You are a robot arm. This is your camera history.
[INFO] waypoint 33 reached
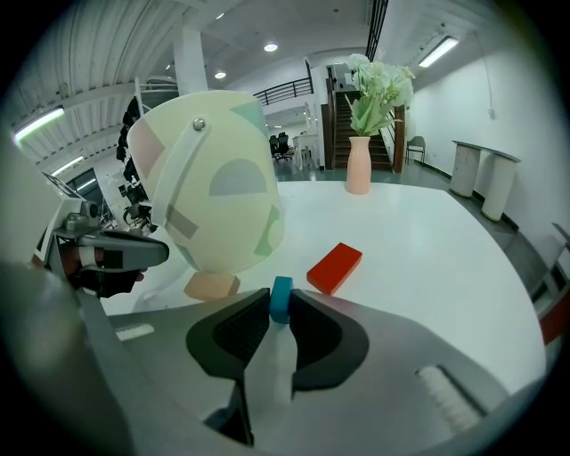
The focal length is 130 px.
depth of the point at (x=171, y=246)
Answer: approximately 230 millimetres
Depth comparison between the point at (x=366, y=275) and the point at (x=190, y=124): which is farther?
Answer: the point at (x=366, y=275)
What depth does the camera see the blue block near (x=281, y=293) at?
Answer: approximately 102 millimetres
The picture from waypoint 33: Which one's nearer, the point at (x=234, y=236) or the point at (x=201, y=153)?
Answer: the point at (x=201, y=153)
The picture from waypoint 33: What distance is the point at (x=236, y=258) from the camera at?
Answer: approximately 149 millimetres
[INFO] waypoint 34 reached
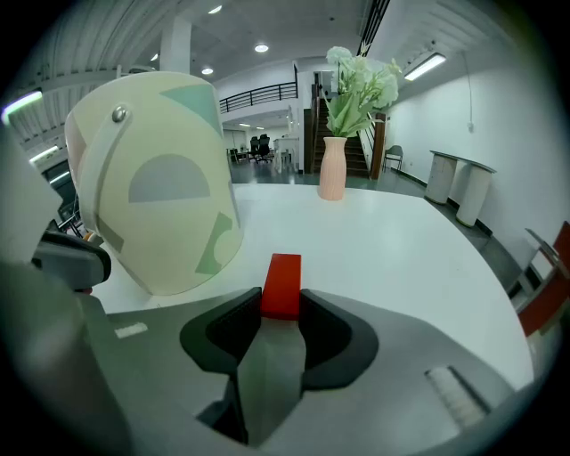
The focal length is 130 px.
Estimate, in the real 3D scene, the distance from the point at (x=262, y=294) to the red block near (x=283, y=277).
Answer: approximately 24 millimetres
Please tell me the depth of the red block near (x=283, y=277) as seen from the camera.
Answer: approximately 113 millimetres
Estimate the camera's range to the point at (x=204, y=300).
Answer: approximately 108 millimetres
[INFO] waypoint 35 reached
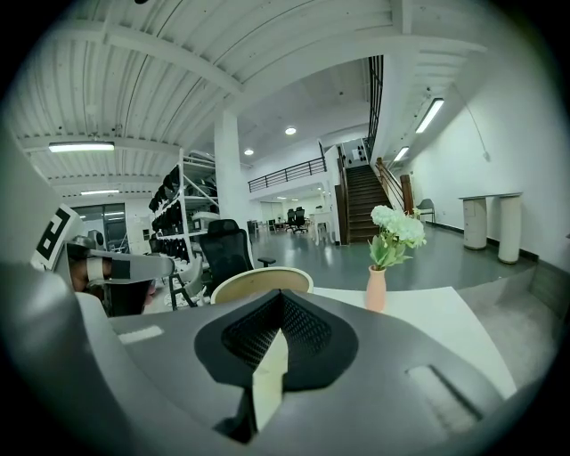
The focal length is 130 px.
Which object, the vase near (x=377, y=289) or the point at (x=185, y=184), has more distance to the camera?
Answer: the point at (x=185, y=184)
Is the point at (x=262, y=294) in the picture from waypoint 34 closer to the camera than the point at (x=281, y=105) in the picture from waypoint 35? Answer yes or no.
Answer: yes
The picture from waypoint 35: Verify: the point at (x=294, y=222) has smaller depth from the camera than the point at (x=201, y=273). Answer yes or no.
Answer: no
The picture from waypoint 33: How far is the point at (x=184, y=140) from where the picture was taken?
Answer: approximately 79 millimetres
